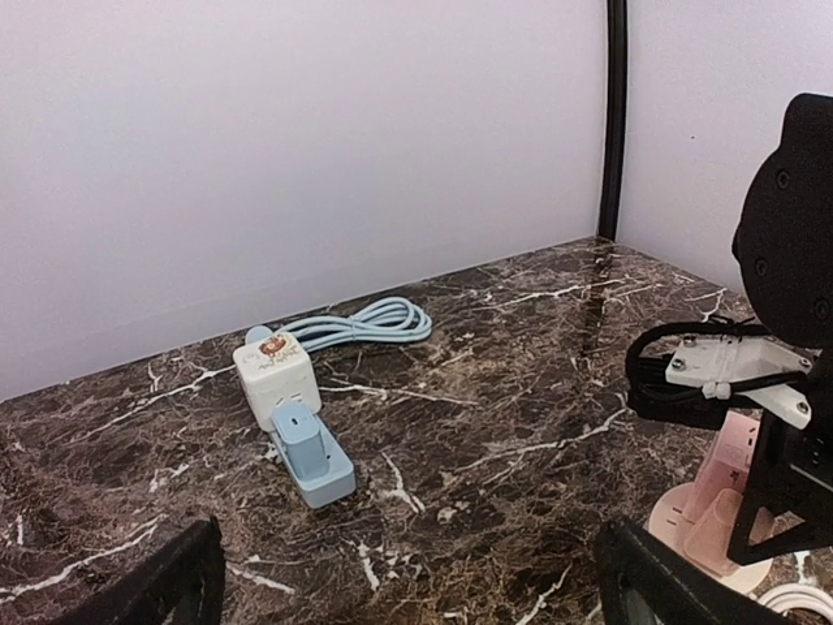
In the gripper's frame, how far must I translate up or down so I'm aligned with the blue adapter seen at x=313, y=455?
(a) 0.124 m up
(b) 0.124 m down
b

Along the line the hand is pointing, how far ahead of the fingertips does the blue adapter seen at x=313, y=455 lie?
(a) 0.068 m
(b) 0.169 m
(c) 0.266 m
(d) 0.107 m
b

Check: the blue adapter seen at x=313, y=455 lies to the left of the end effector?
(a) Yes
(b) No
a

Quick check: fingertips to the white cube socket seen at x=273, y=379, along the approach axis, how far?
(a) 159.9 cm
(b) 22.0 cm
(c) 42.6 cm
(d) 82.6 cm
b

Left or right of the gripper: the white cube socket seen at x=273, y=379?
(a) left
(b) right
a

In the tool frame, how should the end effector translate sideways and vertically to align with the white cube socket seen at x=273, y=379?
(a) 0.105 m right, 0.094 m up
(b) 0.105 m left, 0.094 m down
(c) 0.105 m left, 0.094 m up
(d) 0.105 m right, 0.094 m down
b

